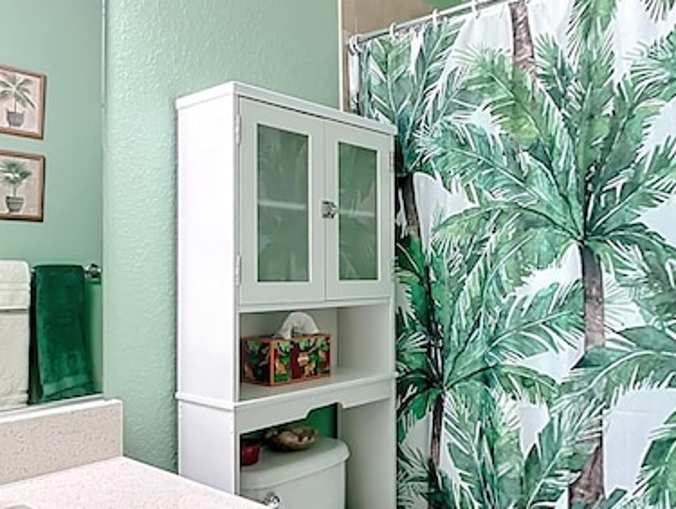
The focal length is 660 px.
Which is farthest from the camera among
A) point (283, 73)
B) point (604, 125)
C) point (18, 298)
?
point (283, 73)

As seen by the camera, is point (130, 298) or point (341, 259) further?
point (341, 259)

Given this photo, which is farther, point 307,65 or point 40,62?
point 307,65

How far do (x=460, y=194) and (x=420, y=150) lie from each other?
19 cm

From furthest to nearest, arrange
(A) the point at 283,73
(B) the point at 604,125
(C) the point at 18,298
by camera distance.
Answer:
(A) the point at 283,73 > (B) the point at 604,125 > (C) the point at 18,298

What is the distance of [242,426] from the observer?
4.75ft

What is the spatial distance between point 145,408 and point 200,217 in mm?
453

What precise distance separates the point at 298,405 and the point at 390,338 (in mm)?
411

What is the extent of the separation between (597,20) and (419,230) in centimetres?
70

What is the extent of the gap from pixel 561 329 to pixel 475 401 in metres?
0.32

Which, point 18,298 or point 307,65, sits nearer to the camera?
point 18,298

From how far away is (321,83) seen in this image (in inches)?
78.2

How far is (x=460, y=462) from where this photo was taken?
1801 millimetres

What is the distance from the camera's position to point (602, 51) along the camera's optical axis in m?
1.58

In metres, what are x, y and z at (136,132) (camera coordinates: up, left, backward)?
(0.27, 0.45, -1.50)

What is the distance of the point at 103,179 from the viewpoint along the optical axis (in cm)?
143

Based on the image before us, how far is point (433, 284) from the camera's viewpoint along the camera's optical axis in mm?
1873

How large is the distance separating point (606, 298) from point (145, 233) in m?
1.09

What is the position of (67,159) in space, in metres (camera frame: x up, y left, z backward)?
(0.19, 0.56, -1.38)

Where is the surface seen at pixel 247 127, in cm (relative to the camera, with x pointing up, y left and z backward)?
(28, 20, -149)

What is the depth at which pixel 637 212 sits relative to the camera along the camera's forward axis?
1.52m

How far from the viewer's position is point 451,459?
1.82 m

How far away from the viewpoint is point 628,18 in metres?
1.54
